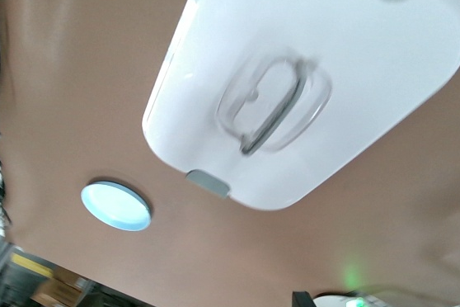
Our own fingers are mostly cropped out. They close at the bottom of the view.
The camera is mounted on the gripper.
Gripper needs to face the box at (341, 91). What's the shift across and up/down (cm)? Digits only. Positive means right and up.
[13.2, 13.1]
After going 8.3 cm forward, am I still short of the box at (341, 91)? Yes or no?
Yes.
